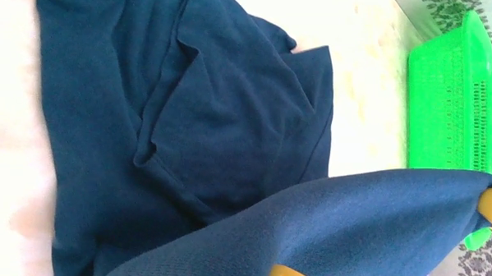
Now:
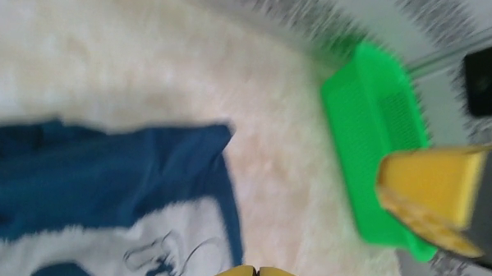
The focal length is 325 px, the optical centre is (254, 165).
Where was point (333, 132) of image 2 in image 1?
[410, 100]
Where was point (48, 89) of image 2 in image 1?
out of view
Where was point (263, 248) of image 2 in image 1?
hidden
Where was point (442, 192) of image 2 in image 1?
out of view
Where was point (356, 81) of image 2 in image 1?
[457, 49]
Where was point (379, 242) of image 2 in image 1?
hidden
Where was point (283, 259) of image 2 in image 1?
hidden
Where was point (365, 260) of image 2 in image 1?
hidden
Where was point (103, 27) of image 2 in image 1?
out of view
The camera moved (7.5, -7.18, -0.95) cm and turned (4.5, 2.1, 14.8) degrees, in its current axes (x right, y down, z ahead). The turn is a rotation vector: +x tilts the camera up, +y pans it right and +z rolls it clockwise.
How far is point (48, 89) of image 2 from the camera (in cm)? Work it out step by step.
Same point in image 1: out of view, so can't triangulate
Depth by eye ~ 25.4 cm
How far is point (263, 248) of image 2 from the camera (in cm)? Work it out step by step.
Same point in image 1: hidden, so can't triangulate
Depth by eye ~ 38.5 cm
